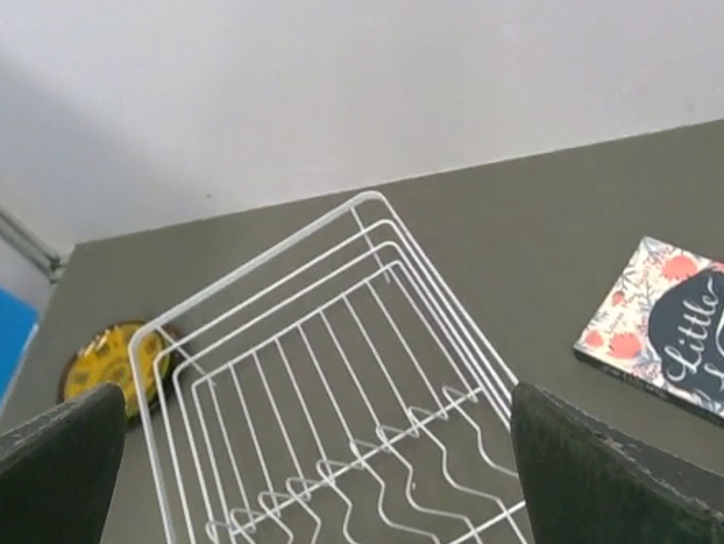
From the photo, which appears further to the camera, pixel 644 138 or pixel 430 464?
pixel 644 138

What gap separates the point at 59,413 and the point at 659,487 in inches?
3.99

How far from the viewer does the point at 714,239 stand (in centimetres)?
63.0

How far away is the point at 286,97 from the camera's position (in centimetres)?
75.5

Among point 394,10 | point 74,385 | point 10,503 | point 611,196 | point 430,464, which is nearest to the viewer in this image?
point 10,503

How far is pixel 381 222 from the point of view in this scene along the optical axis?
784 millimetres

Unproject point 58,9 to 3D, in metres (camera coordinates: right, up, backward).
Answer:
(-0.327, 0.282, -0.689)

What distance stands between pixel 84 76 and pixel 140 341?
0.321 metres

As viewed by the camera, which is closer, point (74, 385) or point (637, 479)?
point (637, 479)

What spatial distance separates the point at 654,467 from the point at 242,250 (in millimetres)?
794

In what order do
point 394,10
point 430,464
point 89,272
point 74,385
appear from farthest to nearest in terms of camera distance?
point 89,272 > point 74,385 > point 394,10 > point 430,464

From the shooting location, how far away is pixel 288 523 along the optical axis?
0.598 metres

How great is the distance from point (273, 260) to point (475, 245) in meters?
0.261

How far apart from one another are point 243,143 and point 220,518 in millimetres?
450

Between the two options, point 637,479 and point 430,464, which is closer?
point 637,479

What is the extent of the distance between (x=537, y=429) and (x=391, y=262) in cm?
62.5

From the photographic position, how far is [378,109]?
75.6cm

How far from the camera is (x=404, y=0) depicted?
25.55 inches

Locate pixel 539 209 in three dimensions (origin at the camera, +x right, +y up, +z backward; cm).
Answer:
(19.6, 6.9, -72.9)

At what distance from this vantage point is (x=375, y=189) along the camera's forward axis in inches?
33.28

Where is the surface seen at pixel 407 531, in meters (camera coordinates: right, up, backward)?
(0.040, -0.228, -0.554)

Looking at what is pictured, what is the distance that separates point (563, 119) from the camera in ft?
2.435

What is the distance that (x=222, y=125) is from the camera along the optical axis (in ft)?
2.617
